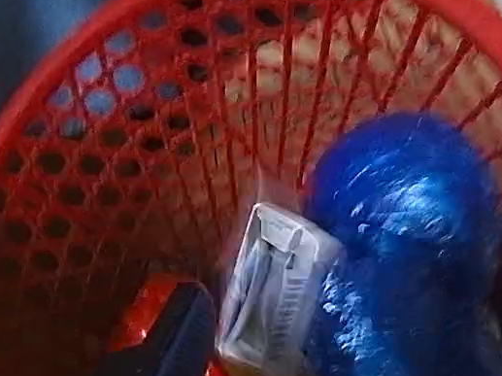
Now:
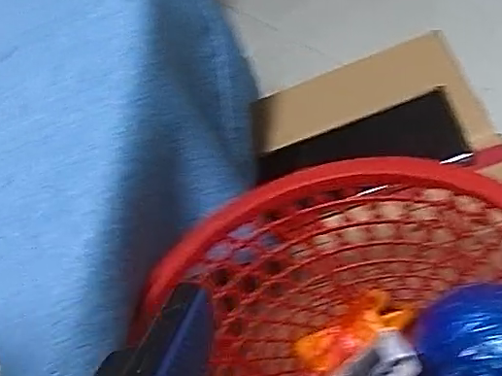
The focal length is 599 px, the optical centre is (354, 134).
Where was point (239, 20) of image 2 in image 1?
out of view
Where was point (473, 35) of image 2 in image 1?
out of view
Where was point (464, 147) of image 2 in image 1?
out of view
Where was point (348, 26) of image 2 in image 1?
out of view
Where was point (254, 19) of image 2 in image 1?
out of view
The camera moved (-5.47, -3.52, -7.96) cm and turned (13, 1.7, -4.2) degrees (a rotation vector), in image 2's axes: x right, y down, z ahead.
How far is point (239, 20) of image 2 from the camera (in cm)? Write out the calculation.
Match in image 1: out of view, so can't triangulate
Depth by eye ≈ 141.2 cm
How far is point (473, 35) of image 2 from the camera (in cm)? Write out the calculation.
Match in image 1: out of view, so can't triangulate
Depth by eye ≈ 113.1 cm
